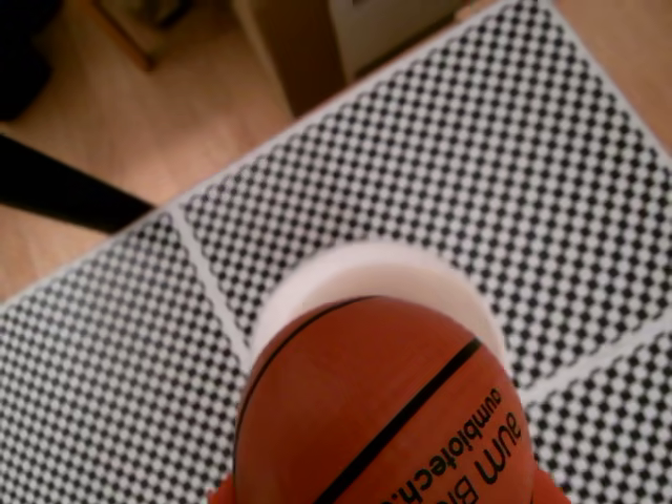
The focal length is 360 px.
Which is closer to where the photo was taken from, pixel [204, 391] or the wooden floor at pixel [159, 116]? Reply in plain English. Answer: Between pixel [204, 391] and the wooden floor at pixel [159, 116], the lens is nearest to pixel [204, 391].
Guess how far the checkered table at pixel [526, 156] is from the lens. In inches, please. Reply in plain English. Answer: The checkered table at pixel [526, 156] has a depth from the camera of 9 inches.
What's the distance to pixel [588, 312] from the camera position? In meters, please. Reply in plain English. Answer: In this image, the depth of pixel [588, 312] is roughly 0.22 meters.
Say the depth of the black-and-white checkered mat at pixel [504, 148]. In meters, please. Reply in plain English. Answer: The black-and-white checkered mat at pixel [504, 148] lies at roughly 0.24 meters from the camera.
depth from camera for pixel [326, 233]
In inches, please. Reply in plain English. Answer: In this image, the depth of pixel [326, 233] is roughly 10 inches.
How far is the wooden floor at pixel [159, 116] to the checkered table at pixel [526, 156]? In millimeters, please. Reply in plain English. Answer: The checkered table at pixel [526, 156] lies at a distance from the wooden floor at pixel [159, 116] of about 966 millimeters.
